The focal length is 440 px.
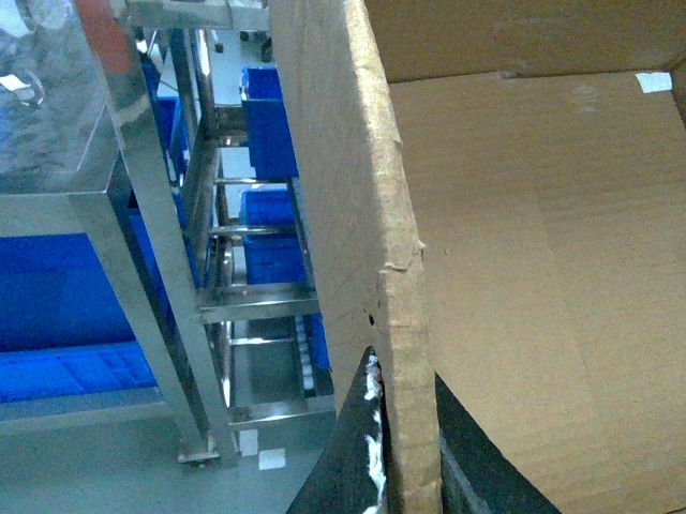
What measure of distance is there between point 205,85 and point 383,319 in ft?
3.870

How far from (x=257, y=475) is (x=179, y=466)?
192mm

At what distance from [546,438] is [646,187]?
202 mm

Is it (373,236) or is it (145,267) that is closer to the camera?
(373,236)

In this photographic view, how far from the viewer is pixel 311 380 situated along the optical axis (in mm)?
972

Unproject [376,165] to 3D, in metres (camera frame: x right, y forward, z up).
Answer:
(0.004, 0.076, 0.018)

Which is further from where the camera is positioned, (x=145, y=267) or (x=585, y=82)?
(x=145, y=267)

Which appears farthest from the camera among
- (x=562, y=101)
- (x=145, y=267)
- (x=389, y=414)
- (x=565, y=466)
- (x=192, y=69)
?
(x=192, y=69)

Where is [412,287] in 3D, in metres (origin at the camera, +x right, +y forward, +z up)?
(0.010, 0.072, -0.003)

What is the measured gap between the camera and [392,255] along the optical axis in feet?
0.237

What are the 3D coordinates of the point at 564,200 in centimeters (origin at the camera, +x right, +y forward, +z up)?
(15.0, 30.0, 4.7)

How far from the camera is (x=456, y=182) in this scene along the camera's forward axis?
288mm

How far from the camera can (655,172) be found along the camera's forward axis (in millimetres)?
320

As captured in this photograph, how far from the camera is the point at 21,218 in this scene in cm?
45.5

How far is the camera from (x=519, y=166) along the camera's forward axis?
11.78 inches

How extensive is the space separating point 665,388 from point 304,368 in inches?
31.62

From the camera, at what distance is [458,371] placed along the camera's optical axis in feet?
0.839

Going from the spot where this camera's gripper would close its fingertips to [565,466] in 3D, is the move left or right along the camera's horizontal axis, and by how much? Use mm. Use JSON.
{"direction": "right", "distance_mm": 117}

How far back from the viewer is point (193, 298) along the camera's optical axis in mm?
571

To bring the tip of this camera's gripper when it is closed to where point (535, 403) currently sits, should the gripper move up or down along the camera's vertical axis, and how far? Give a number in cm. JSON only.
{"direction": "down", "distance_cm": 5.9}

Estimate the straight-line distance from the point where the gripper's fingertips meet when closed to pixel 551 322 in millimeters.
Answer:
210

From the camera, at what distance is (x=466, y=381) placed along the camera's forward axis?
0.835 feet

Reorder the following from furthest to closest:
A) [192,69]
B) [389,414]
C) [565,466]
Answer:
[192,69] > [565,466] > [389,414]

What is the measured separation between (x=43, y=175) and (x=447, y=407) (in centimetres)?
53.9

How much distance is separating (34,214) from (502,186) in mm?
467

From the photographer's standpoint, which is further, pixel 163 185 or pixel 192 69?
pixel 192 69

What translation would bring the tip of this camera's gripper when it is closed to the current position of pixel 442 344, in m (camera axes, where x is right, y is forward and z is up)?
(0.046, 0.159, -0.024)
